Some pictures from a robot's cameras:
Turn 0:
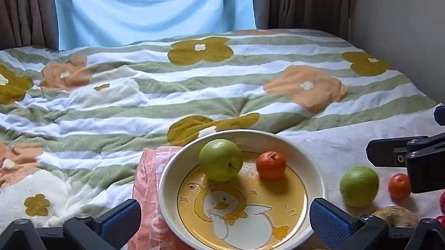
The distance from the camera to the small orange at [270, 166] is 14 in.
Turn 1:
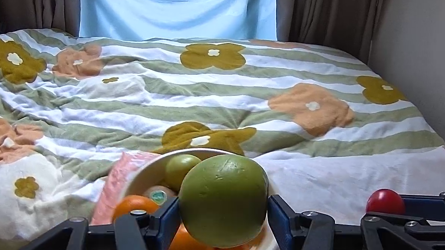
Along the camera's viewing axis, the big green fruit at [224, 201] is 5 in out.
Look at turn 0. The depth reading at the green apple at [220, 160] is 13 in.
